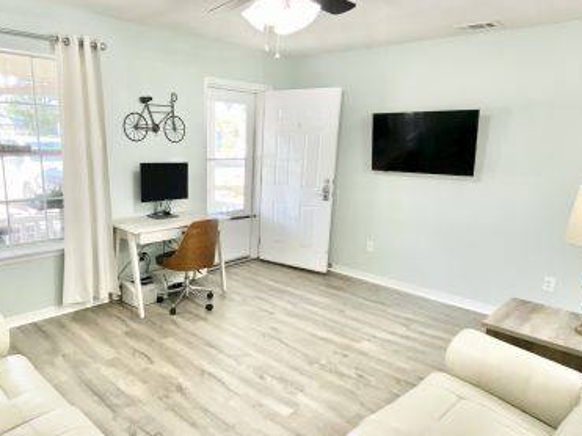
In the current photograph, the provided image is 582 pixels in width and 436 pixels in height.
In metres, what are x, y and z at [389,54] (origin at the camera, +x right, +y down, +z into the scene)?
(0.88, -1.53, 4.30)

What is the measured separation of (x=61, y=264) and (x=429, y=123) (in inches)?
132

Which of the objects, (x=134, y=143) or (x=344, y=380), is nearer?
(x=344, y=380)

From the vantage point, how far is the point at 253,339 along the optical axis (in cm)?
313

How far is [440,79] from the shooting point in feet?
13.3

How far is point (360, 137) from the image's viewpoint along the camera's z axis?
4.58 m

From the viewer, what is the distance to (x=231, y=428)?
2.14m

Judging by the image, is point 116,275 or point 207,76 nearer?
point 116,275

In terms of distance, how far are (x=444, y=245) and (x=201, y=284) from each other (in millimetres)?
2330

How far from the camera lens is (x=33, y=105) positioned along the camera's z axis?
297 centimetres

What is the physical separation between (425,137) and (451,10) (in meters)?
1.15

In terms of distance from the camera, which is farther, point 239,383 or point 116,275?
point 116,275

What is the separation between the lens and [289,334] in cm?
325

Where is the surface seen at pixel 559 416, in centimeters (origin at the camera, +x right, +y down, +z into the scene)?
(93, 71, 163)

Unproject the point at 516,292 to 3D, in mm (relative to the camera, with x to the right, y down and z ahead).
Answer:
(1830, 633, 3833)

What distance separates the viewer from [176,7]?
10.0ft

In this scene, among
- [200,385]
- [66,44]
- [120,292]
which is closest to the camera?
[200,385]

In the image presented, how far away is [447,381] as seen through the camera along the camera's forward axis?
1.84 m

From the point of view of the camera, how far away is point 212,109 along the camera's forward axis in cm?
439

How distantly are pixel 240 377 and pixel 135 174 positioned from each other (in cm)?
205

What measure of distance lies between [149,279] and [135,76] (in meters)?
1.78

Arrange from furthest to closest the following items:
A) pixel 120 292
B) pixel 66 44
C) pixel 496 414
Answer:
1. pixel 120 292
2. pixel 66 44
3. pixel 496 414

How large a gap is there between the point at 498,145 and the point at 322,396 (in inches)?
101
